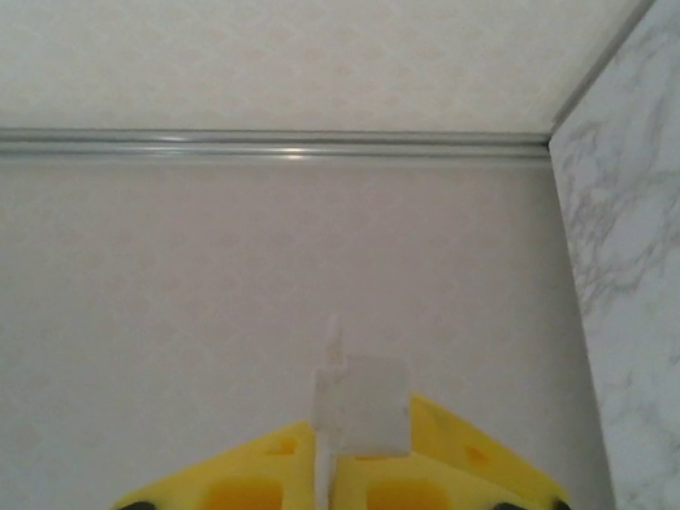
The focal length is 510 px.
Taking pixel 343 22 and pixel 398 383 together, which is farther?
pixel 343 22

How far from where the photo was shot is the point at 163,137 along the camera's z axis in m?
0.732

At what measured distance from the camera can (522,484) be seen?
10.2 centimetres

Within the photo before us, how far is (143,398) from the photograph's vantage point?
0.627 metres

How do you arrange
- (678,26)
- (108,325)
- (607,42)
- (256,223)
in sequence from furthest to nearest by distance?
(256,223), (108,325), (607,42), (678,26)

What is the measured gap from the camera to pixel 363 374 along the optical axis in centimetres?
6.6

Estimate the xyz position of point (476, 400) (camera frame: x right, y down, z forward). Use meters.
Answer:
(0.173, 0.185, 0.656)

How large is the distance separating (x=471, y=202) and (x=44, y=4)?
22.89 inches

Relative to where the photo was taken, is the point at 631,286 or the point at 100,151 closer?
the point at 631,286

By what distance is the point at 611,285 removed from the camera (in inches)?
22.60

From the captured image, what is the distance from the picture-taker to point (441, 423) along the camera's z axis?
0.346ft

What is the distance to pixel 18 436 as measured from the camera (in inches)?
23.65

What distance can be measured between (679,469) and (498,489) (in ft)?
1.697

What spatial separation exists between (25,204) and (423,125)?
22.86 inches

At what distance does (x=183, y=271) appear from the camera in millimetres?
690

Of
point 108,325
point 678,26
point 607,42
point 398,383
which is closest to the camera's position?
point 398,383

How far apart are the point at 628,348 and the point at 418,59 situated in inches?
15.55

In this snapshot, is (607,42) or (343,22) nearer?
(343,22)

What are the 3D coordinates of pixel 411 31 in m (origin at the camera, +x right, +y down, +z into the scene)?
(0.079, -0.246, 0.563)

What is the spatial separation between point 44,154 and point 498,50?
2.074 feet

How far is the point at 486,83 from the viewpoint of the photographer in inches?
25.82

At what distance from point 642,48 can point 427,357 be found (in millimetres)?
419

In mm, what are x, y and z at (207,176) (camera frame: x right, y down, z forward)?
(-195, -115, 745)
